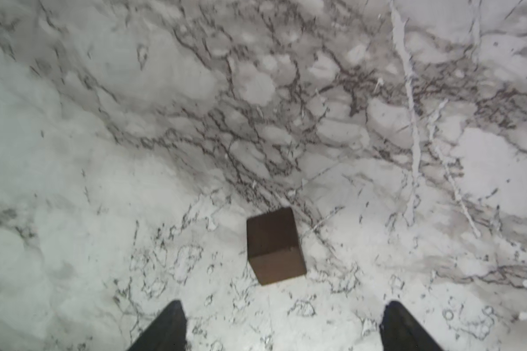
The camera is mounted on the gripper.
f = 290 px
The distance from the camera to the small dark brown block is 7 inches.
